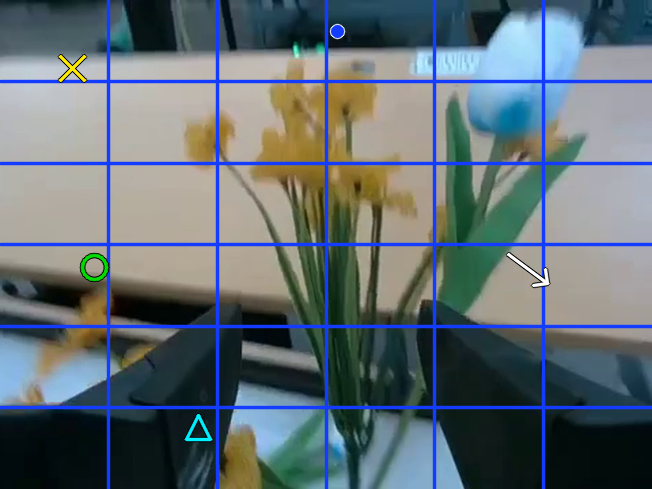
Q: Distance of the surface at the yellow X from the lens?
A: 42 inches
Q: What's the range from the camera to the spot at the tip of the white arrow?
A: 19 inches
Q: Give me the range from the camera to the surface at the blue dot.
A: 96 inches
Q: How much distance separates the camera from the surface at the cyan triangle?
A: 3 inches
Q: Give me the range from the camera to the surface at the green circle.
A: 21 inches
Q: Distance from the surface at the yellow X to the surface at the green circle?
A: 32 inches
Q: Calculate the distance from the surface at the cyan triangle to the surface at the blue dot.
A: 105 inches
